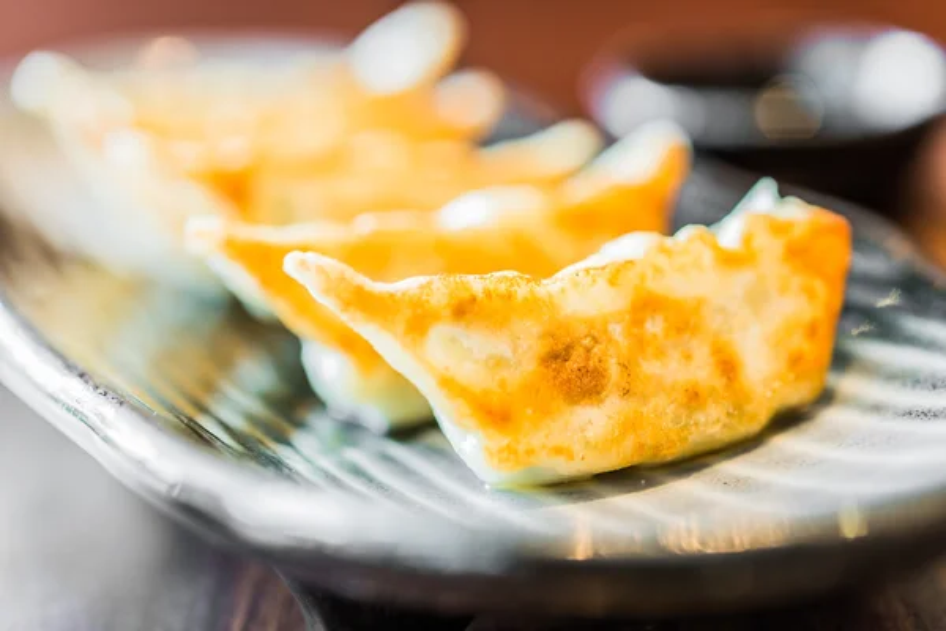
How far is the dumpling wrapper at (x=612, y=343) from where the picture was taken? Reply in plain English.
21.3 centimeters or so.

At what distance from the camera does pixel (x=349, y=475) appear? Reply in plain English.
Looks like 21.3 centimeters.

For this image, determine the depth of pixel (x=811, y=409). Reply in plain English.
Roughly 22.5 centimeters.

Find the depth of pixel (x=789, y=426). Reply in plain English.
Maybe 22.1 centimeters.

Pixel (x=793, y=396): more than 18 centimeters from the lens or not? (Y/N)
Y

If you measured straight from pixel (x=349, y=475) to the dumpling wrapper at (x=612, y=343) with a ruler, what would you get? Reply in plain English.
About 4.2 centimeters apart.

